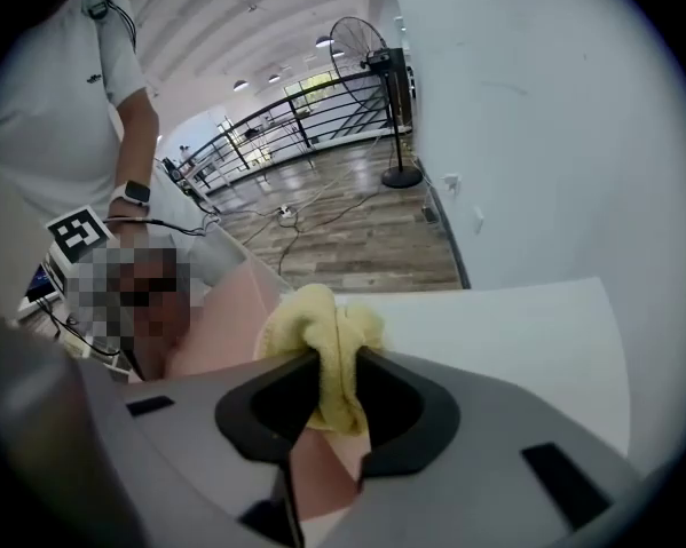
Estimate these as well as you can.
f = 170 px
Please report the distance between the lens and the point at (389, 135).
2.22 metres
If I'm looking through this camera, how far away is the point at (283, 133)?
2.33 metres
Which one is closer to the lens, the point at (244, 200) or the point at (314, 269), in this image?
the point at (314, 269)
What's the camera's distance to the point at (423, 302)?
0.16 metres
